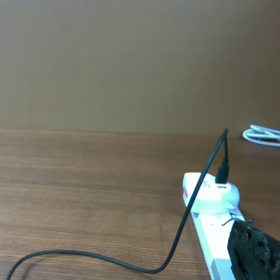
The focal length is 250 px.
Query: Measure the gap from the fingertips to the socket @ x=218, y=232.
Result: 26.5 cm
